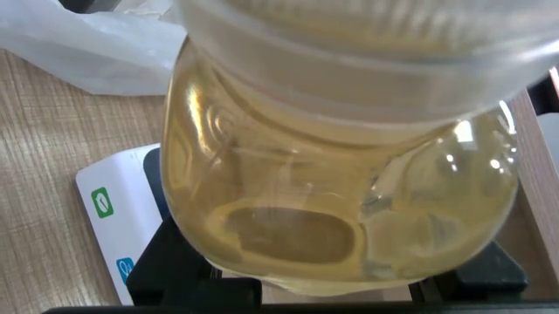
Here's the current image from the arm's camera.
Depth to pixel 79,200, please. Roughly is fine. Around 18cm
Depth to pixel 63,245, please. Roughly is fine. Around 16cm
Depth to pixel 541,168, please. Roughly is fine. Around 24cm
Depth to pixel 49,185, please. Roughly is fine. Around 17cm
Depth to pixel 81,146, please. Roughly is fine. Around 19cm
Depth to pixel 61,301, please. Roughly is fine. Around 16cm
